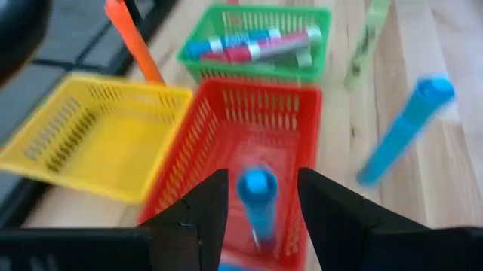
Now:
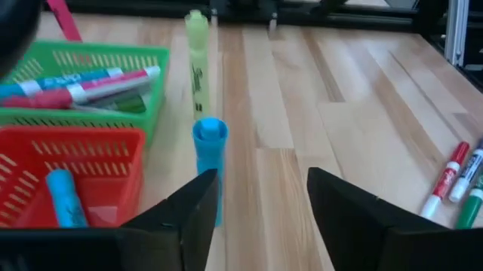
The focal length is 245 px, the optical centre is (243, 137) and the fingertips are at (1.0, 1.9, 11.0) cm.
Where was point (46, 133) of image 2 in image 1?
[236, 85]
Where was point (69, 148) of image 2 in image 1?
[249, 99]
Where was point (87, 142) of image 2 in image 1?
[265, 96]
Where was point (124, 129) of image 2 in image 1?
[302, 85]
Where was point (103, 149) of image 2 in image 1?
[276, 103]
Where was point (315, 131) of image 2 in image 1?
out of view
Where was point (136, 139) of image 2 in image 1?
[314, 97]
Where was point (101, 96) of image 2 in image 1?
[273, 54]
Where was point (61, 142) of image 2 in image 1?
[245, 94]
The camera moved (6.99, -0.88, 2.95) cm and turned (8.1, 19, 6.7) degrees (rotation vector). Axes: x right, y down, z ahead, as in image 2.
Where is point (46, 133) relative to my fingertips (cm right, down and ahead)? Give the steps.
Same point in image 1: (236, 85)
Lens distortion: small
Without the rotation = (236, 85) rotated by (-8.1, -19, -6.7) degrees = (147, 124)
Shift in x = 147 − 46 = 101 px
Pixels from centre = 147 − 243 = -96 px
Depth = (focal length × move right − pixels from centre × move ahead) ÷ shift = (245 × 6.99 − (-96) × 2.95) ÷ 101 = (1712.55 − (-283.2)) ÷ 101 = 1995.75 ÷ 101 = 19.8 cm
Right of the camera ≈ -16.1 cm
Down from the camera ≈ -0.3 cm
From the fingertips = (right, down, depth) − fingertips = (-16.1, -0.3, 19.8) − (1.0, 1.9, 11.0) = (-17.1, -2.2, 8.8) cm
Between the fingers? no
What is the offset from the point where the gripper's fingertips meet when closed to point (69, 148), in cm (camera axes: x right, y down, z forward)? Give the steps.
Same point in image 1: (249, 99)
Lens distortion: small
Without the rotation = (249, 99) rotated by (-8.1, -19, -6.7) degrees = (163, 138)
Shift in x = 163 − 69 = 94 px
Pixels from centre = 163 − 243 = -80 px
Depth = (focal length × move right − pixels from centre × move ahead) ÷ shift = (245 × 6.99 − (-80) × 2.95) ÷ 94 = (1712.55 − (-236)) ÷ 94 = 1948.55 ÷ 94 = 20.7 cm
Right of the camera = (x − centre x) × depth ÷ focal length = (69 − 243) × 20.7 ÷ 245 = -14.7 cm
Down from the camera = (y − centre y) × depth ÷ focal length = (148 − 137) × 20.7 ÷ 245 = 0.9 cm
From the fingertips = (right, down, depth) − fingertips = (-14.7, 0.9, 20.7) − (1.0, 1.9, 11.0) = (-15.7, -1.0, 9.7) cm
Between the fingers? no
